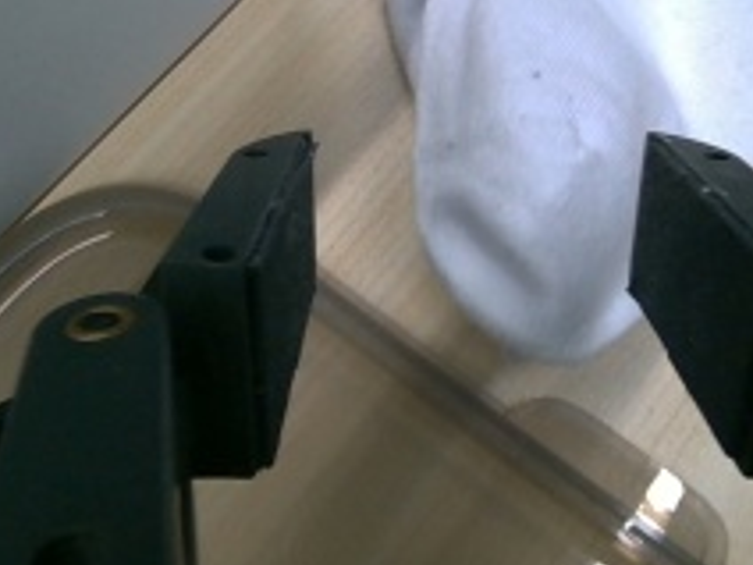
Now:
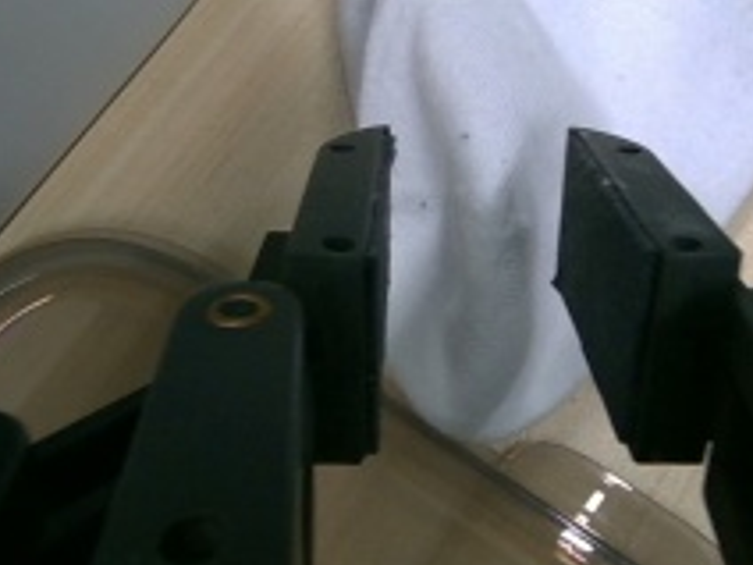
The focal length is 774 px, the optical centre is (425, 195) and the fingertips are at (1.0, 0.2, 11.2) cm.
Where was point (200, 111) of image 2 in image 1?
[246, 87]
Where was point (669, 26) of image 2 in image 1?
[681, 25]
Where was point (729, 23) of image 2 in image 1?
[734, 22]
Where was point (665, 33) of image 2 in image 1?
[678, 31]
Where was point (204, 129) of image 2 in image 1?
[249, 102]
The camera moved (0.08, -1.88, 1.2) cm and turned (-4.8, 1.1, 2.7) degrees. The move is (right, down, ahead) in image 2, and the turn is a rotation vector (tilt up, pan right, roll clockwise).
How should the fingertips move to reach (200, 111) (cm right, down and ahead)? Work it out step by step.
Same point in image 1: (246, 87)
Lens distortion: small
With the camera's turn undone = (246, 87) rotated by (4.8, -1.1, -2.7) degrees = (221, 28)
Disparity in y = 28 - 111 = -83 px
Pixels from centre = 28 - 195 = -167 px
Depth = (focal length × move down - pixels from centre × move ahead) / disparity = (774 × (-1.88) - (-167) × 1.2) / (-83) = (-1455.12 - (-200.4)) / (-83) = -1254.72 / (-83) = 15.1 cm
Right of the camera = (x - centre x) × depth / focal length = (200 - 425) × 15.1 / 774 = -4.4 cm
Down from the camera = (y - centre y) × depth / focal length = (111 - 195) × 15.1 / 774 = -1.6 cm
Offset = (right, down, depth) - fingertips = (-4.4, -1.6, 15.1) - (1.0, 0.2, 11.2) = (-5.4, -1.8, 3.9) cm
Would closing now pinch that exact spot? no
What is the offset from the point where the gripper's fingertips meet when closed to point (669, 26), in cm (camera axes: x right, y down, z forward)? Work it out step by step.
Same point in image 1: (681, 25)
Lens distortion: small
With the camera's turn undone = (681, 25) rotated by (4.8, -1.1, -2.7) degrees = (660, -55)
Disparity in y = -55 - 26 = -81 px
Pixels from centre = -55 - 195 = -250 px
Depth = (focal length × move down - pixels from centre × move ahead) / disparity = (774 × (-1.88) - (-250) × 1.2) / (-81) = (-1455.12 - (-300)) / (-81) = -1155.12 / (-81) = 14.3 cm
Right of the camera = (x - centre x) × depth / focal length = (669 - 425) × 14.3 / 774 = 4.5 cm
Down from the camera = (y - centre y) × depth / focal length = (26 - 195) × 14.3 / 774 = -3.1 cm
Offset = (right, down, depth) - fingertips = (4.5, -3.1, 14.3) - (1.0, 0.2, 11.2) = (3.5, -3.3, 3.1) cm
Would closing now pinch that exact spot? no
